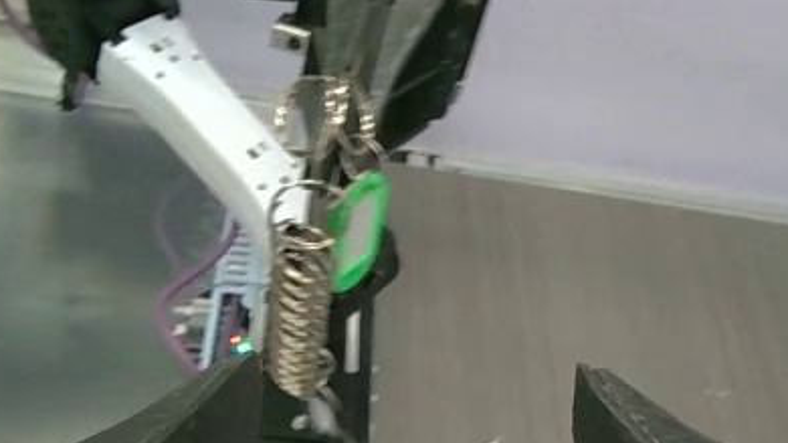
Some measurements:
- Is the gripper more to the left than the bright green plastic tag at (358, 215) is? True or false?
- False
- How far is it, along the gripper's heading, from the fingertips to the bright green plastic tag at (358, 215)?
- Approx. 9.2 centimeters
